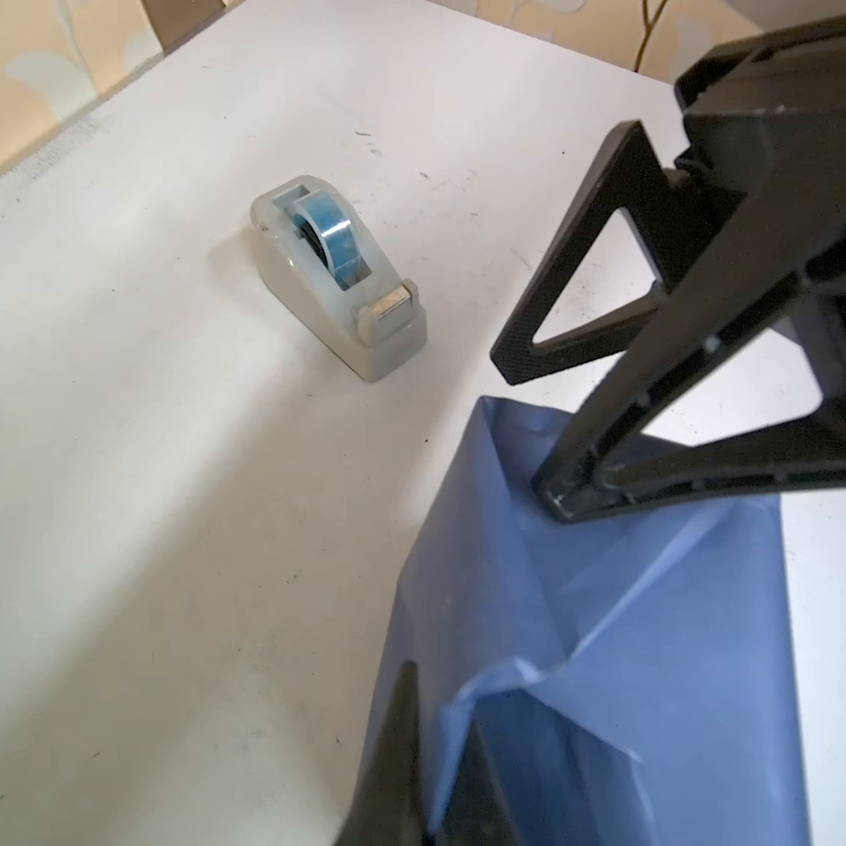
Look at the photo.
Input: Compute the left/right, up/down and forward/back components of the move to the tape dispenser at (335,278), in the hand frame.
Output: Left: 2.2 in, then up: 1.3 in, then forward: 8.4 in.
